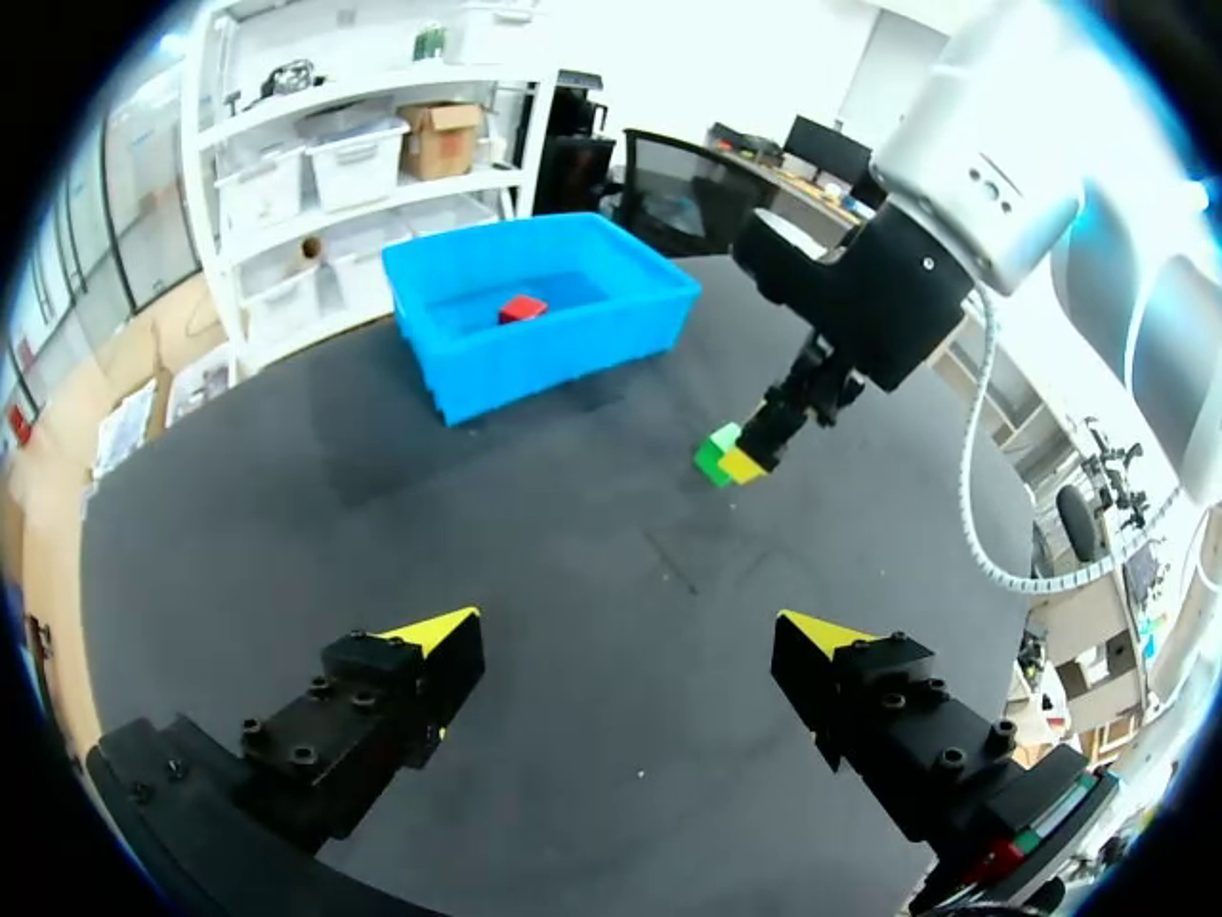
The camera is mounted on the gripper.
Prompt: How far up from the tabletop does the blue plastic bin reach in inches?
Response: 2.8

